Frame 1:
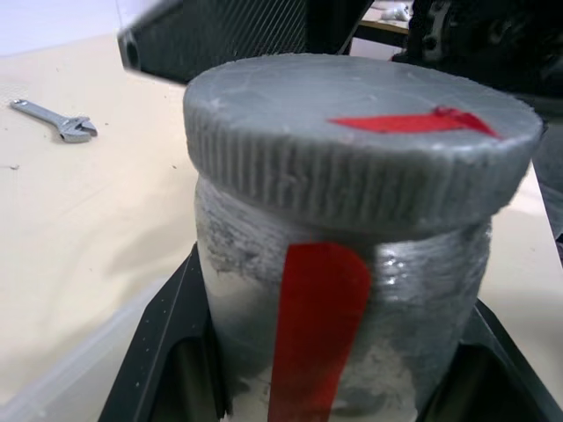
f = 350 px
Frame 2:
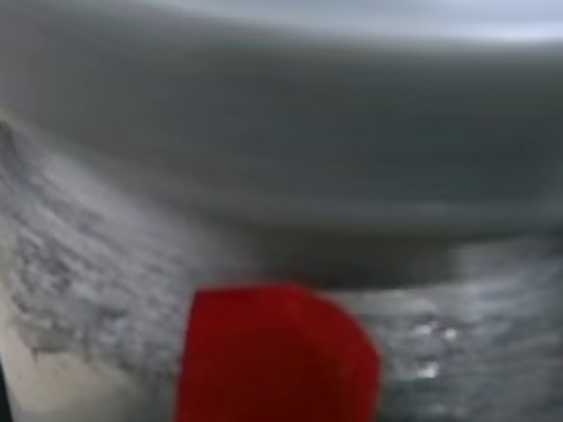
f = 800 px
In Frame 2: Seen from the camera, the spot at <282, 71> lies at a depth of 49 millimeters.
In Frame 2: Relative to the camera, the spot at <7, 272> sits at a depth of 57 millimeters.
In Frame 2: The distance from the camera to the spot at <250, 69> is 49 millimeters.
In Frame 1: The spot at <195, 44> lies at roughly 69 millimeters from the camera.
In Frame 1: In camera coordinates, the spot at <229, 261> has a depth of 56 millimeters.
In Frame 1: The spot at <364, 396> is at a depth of 58 millimeters.
